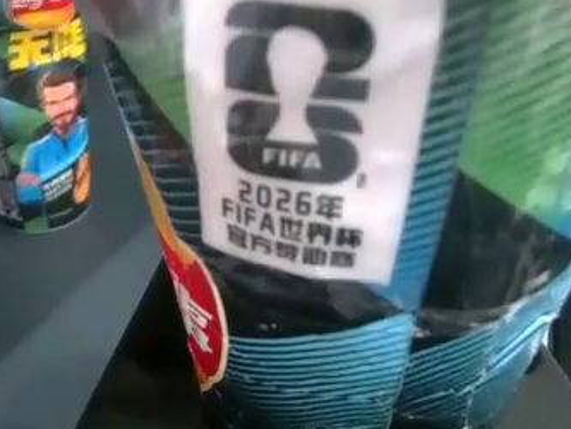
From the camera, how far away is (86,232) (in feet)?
1.263

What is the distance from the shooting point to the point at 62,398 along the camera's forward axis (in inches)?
11.13

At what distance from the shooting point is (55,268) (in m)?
0.353

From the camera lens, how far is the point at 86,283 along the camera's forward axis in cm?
34.9

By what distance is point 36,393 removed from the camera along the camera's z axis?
0.926ft

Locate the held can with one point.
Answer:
[371,208]

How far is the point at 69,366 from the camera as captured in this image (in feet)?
0.982

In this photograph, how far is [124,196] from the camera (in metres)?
0.419
